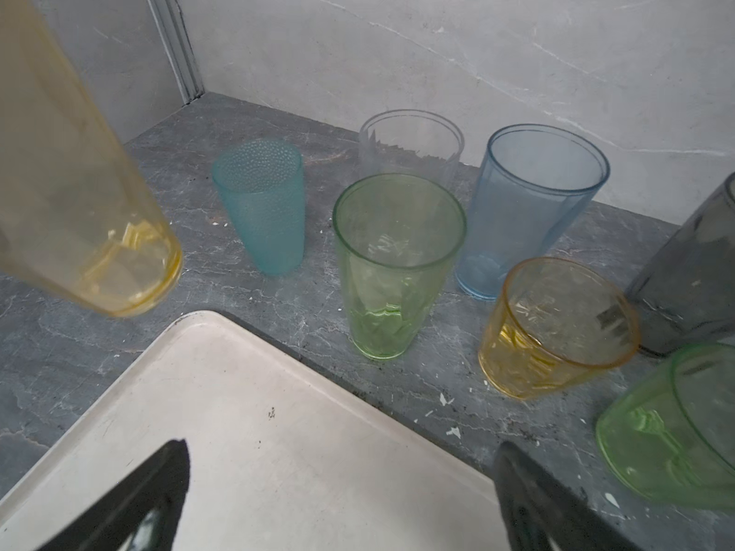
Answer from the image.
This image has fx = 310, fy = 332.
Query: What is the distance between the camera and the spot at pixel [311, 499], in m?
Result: 0.220 meters
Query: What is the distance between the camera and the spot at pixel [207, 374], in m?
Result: 0.268 meters
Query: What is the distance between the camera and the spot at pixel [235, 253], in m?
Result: 0.358 meters
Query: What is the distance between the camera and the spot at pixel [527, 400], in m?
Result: 0.275 meters
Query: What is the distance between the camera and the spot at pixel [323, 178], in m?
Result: 0.446 meters
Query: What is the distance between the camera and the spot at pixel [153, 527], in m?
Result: 0.080 meters
